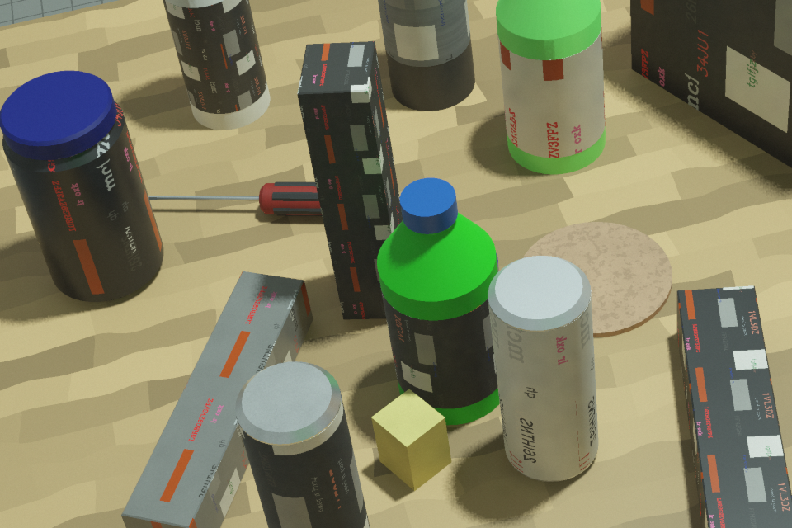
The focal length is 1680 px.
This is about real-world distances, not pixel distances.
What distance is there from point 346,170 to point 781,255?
0.28m

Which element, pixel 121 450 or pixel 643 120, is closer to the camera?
pixel 121 450

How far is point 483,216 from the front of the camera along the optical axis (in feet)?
3.59

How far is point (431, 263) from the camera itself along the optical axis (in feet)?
2.94

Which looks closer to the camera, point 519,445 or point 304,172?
point 519,445

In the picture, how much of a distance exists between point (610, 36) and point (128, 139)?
37.9cm

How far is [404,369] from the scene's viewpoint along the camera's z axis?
37.74 inches

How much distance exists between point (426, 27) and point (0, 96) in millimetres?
338

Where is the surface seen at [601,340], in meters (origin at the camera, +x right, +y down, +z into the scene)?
(0.123, 0.046, 1.009)

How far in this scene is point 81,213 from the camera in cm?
101.8

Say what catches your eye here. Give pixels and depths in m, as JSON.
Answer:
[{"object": "can", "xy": [545, 366], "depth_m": 0.865}, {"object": "bottle", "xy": [440, 304], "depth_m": 0.903}]

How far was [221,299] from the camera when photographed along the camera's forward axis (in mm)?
1070

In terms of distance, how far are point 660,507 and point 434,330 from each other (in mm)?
157

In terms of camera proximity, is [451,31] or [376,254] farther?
[451,31]

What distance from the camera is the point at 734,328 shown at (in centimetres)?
95.3

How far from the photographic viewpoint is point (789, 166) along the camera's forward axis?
1.09 meters

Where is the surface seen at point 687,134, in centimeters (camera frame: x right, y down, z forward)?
(19.6, -8.7, 112.8)

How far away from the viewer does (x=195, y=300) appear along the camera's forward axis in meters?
1.07
